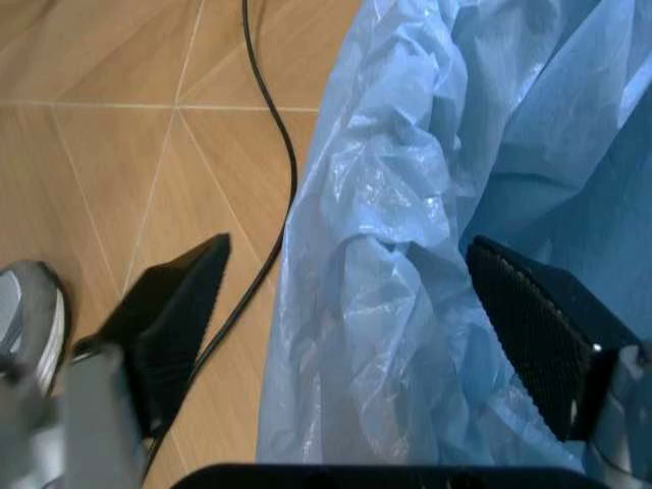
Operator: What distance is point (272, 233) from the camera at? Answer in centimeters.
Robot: It's roughly 35.7 cm from the lens.
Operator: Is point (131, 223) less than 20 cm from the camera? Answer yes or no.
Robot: no
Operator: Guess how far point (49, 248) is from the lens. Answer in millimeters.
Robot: About 388 mm from the camera.
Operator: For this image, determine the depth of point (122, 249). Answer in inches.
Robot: Maybe 14.9 in.
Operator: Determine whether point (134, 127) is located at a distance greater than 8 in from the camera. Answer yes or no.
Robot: yes
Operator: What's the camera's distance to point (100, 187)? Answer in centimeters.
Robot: The depth is 40.9 cm.
